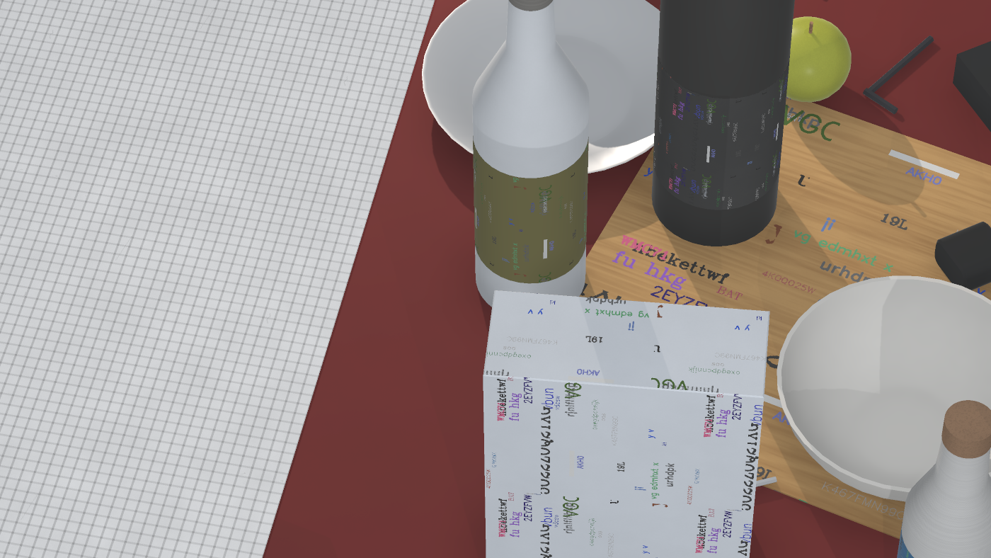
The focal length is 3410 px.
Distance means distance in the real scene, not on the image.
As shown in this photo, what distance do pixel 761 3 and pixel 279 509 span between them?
1.495 ft

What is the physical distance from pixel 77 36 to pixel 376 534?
1.56 m

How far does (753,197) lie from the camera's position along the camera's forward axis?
2340 millimetres

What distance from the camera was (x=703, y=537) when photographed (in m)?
2.13

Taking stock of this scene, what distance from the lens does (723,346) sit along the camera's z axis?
203.4cm

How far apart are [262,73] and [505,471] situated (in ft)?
5.24

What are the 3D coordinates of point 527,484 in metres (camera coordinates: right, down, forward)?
(0.020, 0.127, 2.106)

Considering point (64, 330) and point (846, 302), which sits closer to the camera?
point (846, 302)

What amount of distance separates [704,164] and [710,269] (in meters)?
0.09

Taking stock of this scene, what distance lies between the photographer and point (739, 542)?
2.13 m

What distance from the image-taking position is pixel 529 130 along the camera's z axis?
7.162 ft

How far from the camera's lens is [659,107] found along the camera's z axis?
2305 mm

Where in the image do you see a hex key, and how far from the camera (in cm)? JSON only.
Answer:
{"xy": [891, 73], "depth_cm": 246.6}

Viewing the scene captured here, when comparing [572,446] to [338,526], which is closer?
[572,446]

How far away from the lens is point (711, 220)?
2350mm

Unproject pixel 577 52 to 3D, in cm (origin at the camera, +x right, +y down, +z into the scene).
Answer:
(6.0, -16.5, 248.2)

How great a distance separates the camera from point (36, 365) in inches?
133.78

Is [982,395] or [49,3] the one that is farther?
[49,3]
